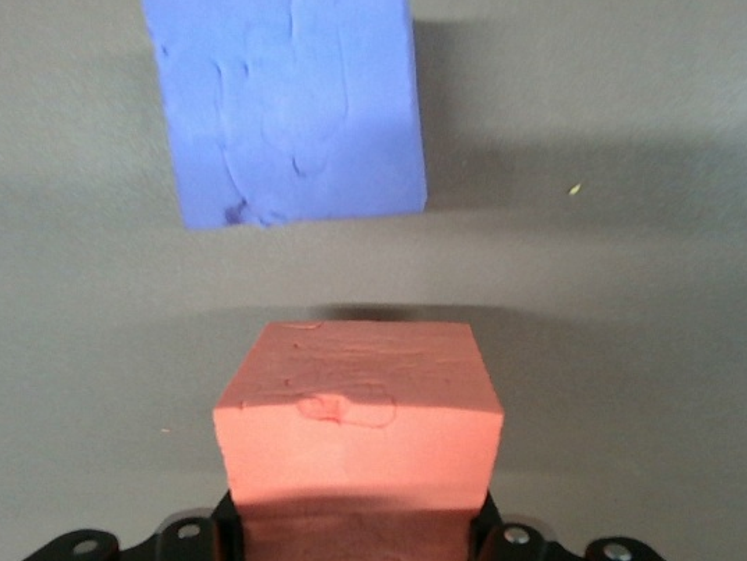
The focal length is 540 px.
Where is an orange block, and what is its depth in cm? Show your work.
Location: (358, 428)
Endpoints: (227, 474), (490, 474)
Apparent span = 490 - 227 = 263 px
True span: about 5.8 cm
Depth = focal length * true span / apparent span = 540 * 5.8 / 263 = 11.9 cm
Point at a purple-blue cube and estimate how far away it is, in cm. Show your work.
Location: (287, 59)
Endpoints: (164, 104), (415, 82)
Apparent span = sqrt((415 - 164)^2 + (104 - 82)^2) = 252 px
True span: about 5.9 cm
Depth = focal length * true span / apparent span = 540 * 5.9 / 252 = 12.6 cm
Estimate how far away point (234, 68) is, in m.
0.123
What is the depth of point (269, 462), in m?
0.116
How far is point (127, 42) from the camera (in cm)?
18.2
